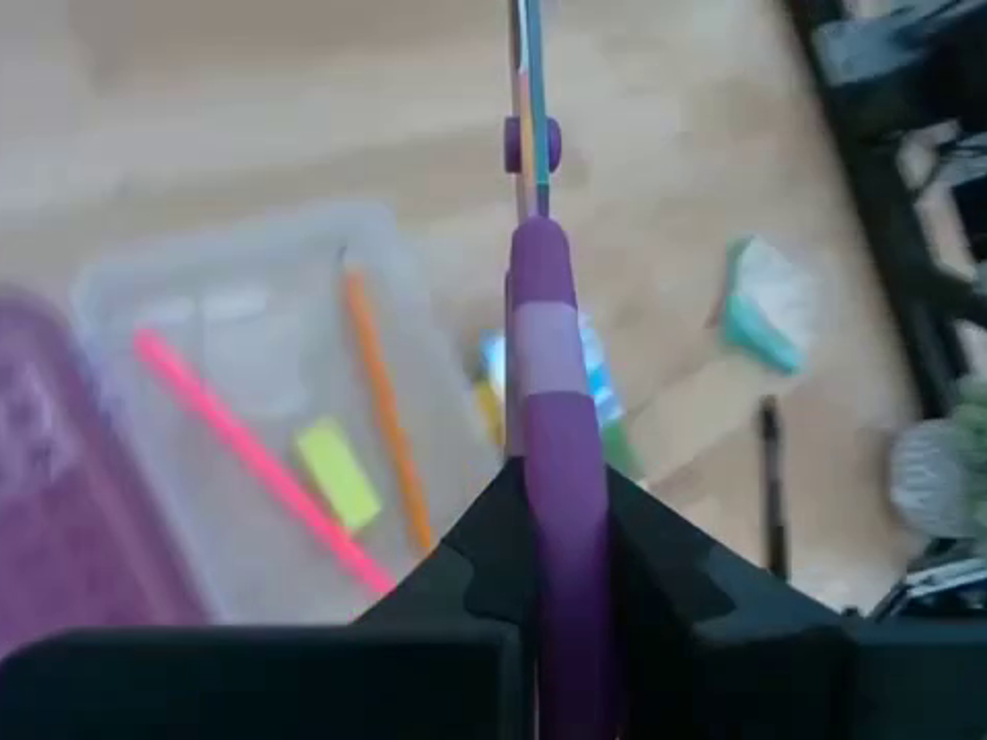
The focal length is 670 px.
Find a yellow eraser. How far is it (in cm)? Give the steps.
Position in the image: (338, 473)
Edge pixels: (312, 426), (365, 524)
Size in the image = sqrt((365 - 312)^2 + (524 - 426)^2) = 111 px
Physical size ≈ 4.9 cm
Distance = focal length * physical size / size in the image = 670 * 4.9 / 111 = 29.6 cm
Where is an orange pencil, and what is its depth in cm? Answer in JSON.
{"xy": [356, 290], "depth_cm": 31.5}
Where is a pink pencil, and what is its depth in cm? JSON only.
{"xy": [163, 360], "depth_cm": 26.7}
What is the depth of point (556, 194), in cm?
39.5
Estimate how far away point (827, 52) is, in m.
0.547
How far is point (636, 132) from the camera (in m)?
0.438
